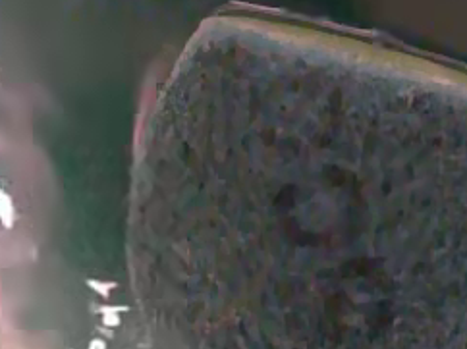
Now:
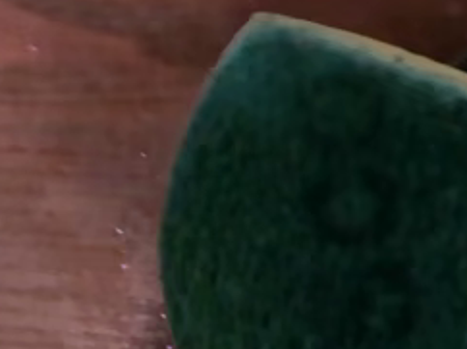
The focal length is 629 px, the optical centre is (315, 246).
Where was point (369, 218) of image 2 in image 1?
moved
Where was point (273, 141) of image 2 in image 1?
moved
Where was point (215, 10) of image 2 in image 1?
out of view
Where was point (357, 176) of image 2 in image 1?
moved
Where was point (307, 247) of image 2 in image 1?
moved
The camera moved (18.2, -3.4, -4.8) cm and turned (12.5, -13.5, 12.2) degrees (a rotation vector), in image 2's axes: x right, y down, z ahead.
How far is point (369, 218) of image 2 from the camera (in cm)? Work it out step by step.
Match in image 1: it moved, so can't triangulate
Depth by eye ~ 7.0 cm
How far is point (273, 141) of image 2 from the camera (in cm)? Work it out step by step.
Match in image 1: it moved, so can't triangulate
Depth by eye ~ 7.2 cm
